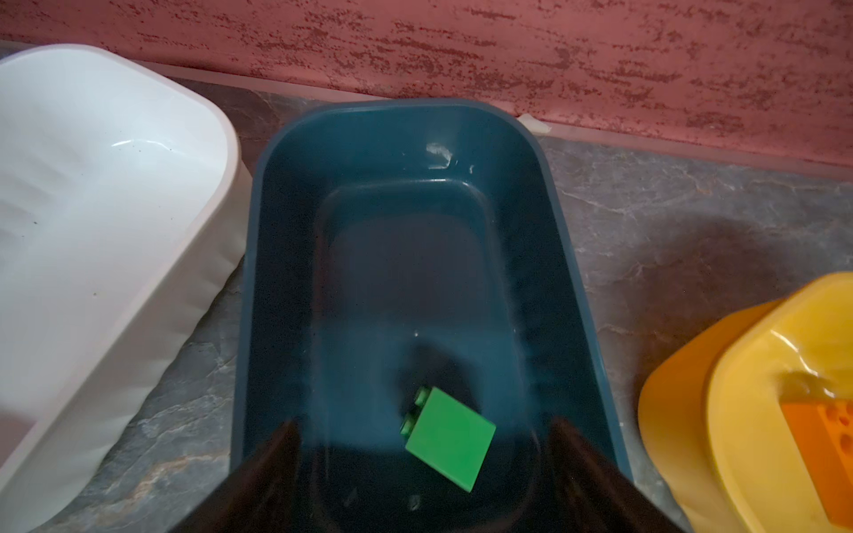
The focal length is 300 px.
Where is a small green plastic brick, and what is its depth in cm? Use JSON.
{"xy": [451, 435], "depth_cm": 15.6}
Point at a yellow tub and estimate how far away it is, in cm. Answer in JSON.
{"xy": [774, 354], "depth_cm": 21.0}
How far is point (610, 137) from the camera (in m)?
0.27
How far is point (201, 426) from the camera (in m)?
0.18
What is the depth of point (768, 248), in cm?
24.3
